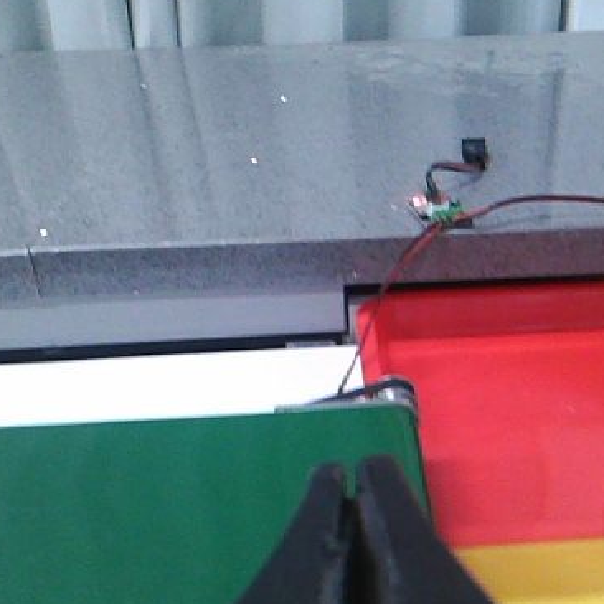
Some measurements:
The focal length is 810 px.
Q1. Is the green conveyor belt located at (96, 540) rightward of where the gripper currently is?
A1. no

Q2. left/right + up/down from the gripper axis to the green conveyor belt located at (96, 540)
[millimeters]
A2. You'd move 118 mm to the left and 161 mm down.

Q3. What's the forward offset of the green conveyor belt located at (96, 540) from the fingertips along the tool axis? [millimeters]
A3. About 212 mm, forward only.

